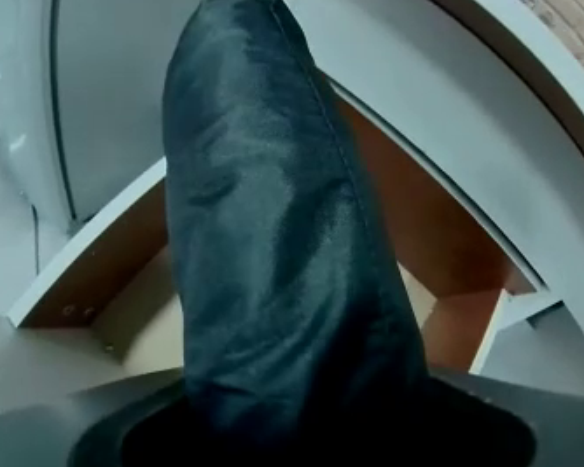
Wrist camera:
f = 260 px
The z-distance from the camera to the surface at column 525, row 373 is 54cm.
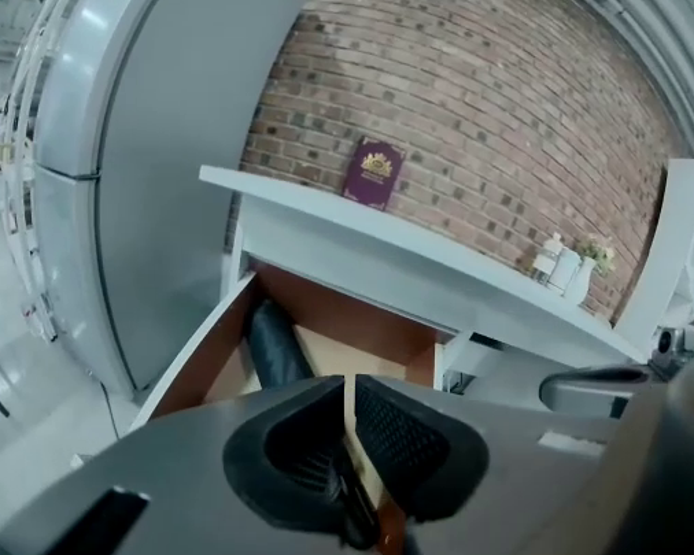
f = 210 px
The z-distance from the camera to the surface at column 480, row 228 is 69cm.
